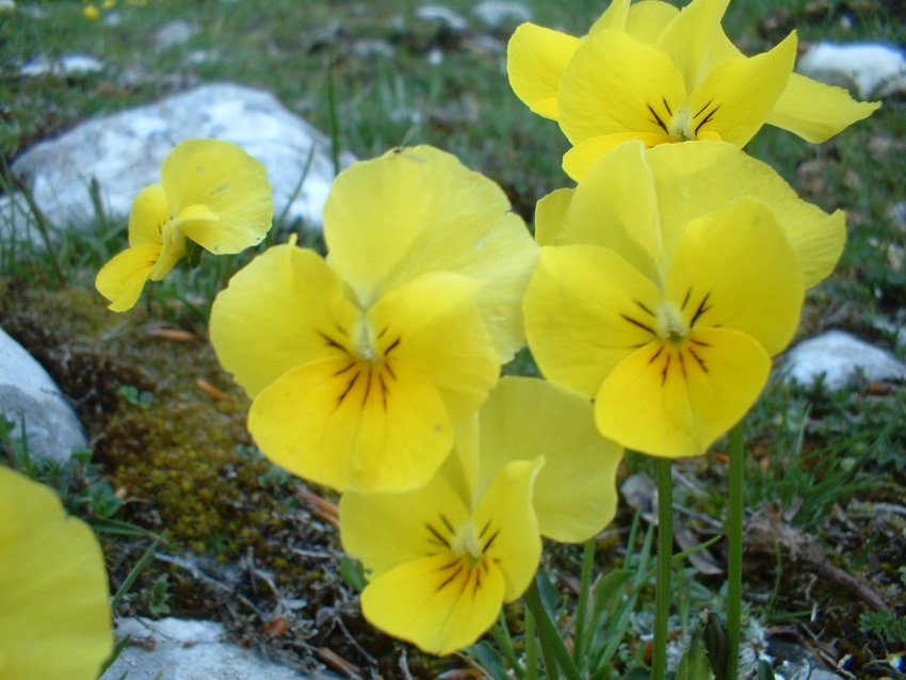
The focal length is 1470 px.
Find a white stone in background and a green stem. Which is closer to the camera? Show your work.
White stone in background: pixel (157, 134), depth ≈ 35.5 cm
Green stem: pixel (584, 600), depth ≈ 17.3 cm
Comparison: 17.3 < 35.5
Closer to the camera: green stem
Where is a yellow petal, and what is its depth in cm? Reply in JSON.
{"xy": [429, 233], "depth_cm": 13.0}
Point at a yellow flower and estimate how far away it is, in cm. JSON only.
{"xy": [379, 323], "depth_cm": 12.8}
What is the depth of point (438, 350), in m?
0.124
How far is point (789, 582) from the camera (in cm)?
20.3
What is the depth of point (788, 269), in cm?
12.6
